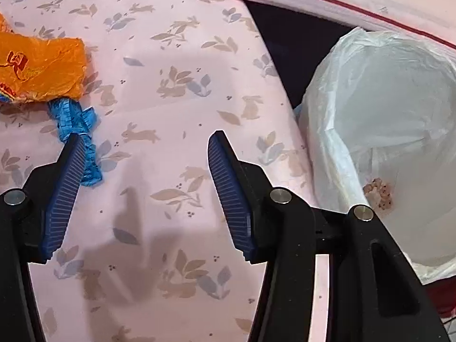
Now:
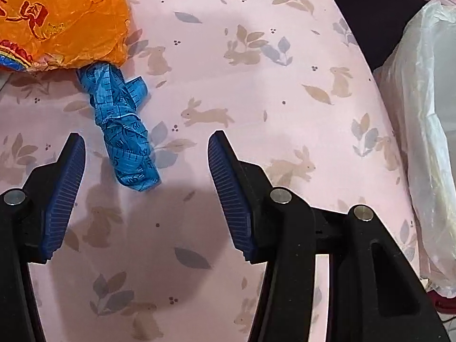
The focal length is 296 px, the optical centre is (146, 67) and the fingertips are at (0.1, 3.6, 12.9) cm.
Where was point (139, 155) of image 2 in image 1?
[87, 161]
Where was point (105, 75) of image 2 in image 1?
[66, 106]
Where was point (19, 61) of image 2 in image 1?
[7, 96]
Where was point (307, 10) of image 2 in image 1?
[231, 50]
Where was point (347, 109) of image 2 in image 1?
[254, 128]
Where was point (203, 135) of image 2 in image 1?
[137, 149]
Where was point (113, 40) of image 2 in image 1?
[72, 81]
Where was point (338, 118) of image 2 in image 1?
[246, 136]
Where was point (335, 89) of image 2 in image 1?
[245, 113]
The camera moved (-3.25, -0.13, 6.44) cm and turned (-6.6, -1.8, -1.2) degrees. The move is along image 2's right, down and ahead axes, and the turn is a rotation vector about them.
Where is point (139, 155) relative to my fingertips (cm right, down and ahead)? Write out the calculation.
In image 1: (87, 161)
Lens distortion: too large to triangulate
Depth ≈ 13.5 cm
Right of the camera = (x − centre x) × depth ÷ focal length = (139 − 146) × 13.5 ÷ 296 = -0.3 cm
Down from the camera = (y − centre y) × depth ÷ focal length = (155 − 67) × 13.5 ÷ 296 = 4.0 cm
From the fingertips = (right, down, depth) − fingertips = (-0.3, 4.0, 13.5) − (0.1, 3.6, 12.9) = (-0.4, 0.4, 0.6) cm
Would the fingertips close on that exact spot? yes
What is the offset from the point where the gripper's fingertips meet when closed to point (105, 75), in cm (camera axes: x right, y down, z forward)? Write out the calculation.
In image 1: (66, 106)
Lens distortion: too large to triangulate
Depth ≈ 16.0 cm
Right of the camera = (x − centre x) × depth ÷ focal length = (105 − 146) × 16.0 ÷ 296 = -2.2 cm
Down from the camera = (y − centre y) × depth ÷ focal length = (75 − 67) × 16.0 ÷ 296 = 0.4 cm
From the fingertips = (right, down, depth) − fingertips = (-2.2, 0.4, 16.0) − (0.1, 3.6, 12.9) = (-2.3, -3.2, 3.1) cm
Would the fingertips close on that exact spot? no
